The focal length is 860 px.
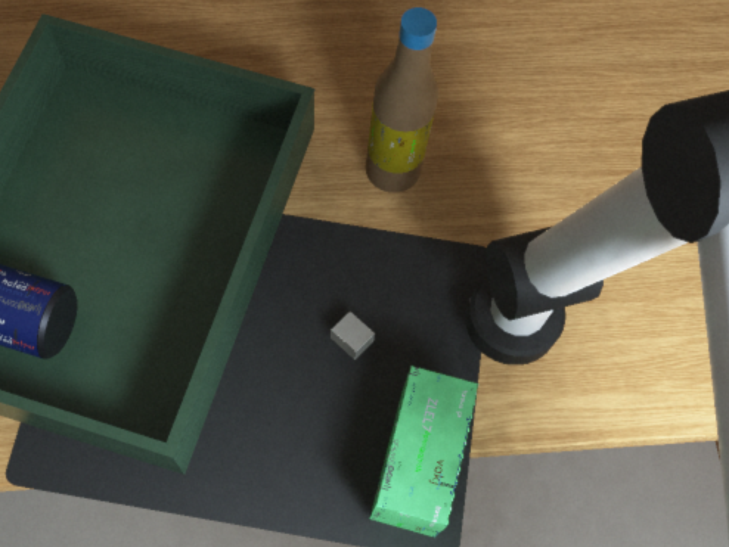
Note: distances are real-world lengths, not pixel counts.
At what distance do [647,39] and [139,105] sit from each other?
588mm

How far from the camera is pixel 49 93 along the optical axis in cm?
94.8

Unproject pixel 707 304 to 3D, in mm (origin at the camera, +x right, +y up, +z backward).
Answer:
(175, -16, -448)

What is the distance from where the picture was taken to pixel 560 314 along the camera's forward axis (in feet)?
2.78

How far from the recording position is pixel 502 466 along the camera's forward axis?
5.400 feet

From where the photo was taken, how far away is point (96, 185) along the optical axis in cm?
91.1

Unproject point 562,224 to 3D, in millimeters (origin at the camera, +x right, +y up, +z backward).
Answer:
(147, 36, -651)

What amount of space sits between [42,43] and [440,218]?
1.497 ft

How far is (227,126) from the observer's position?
0.95m

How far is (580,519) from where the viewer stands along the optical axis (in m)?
1.61

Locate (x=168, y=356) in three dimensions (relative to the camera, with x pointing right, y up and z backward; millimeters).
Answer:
(-192, -81, -837)

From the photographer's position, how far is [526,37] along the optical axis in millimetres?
1029

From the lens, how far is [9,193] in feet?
2.95

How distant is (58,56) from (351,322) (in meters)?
0.44

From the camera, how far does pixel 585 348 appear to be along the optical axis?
2.862 ft
